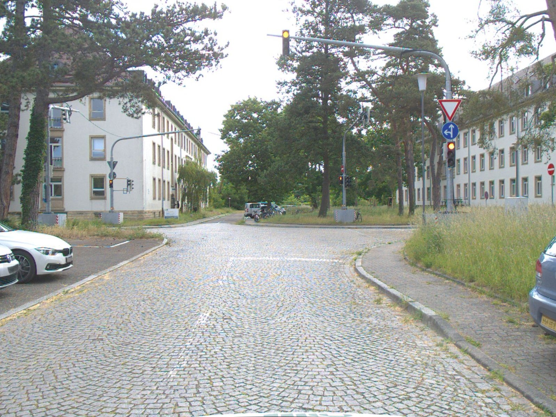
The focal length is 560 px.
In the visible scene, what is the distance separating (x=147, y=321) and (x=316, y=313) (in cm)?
237

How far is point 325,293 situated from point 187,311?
2.76 meters

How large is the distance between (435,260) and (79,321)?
7.66 meters

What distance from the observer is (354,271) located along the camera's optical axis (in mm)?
13614

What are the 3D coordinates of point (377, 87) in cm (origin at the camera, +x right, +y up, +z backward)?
(751, 865, -4208)

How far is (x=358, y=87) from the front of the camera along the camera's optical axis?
4958 centimetres

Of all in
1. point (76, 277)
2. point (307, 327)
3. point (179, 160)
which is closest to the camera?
point (307, 327)

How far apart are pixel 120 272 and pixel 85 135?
41.1 meters

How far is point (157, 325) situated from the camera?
733cm

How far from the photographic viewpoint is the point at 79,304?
9.11m

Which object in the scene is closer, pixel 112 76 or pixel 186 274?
pixel 186 274

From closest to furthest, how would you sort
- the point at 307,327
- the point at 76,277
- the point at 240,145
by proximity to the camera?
1. the point at 307,327
2. the point at 76,277
3. the point at 240,145

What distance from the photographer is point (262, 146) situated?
193 feet

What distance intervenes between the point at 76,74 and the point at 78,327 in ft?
61.8

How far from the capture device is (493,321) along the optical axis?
713 cm

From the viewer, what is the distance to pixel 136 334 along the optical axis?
696 cm

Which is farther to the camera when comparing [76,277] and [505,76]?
[505,76]

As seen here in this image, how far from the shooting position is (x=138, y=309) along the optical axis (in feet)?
27.9

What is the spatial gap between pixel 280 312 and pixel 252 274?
4.37 metres

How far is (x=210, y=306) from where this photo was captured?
860cm

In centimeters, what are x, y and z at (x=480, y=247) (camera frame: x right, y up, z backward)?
(391, -73, -1082)

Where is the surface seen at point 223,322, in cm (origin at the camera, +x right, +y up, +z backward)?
(-71, -144, -744)

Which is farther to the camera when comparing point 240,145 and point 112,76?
point 240,145
